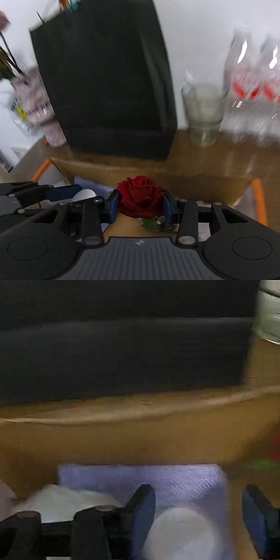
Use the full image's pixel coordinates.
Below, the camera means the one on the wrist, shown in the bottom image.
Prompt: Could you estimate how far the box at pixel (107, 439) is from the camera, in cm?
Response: ~19.2 cm

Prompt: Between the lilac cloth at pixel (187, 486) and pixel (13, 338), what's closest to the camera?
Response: The lilac cloth at pixel (187, 486)

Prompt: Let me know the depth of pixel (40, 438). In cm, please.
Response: ~18.6 cm

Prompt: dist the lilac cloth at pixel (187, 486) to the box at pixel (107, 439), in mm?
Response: ~55 mm

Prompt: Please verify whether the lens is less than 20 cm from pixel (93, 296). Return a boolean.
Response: False

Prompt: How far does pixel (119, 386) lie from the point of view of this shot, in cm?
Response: ~28.6 cm

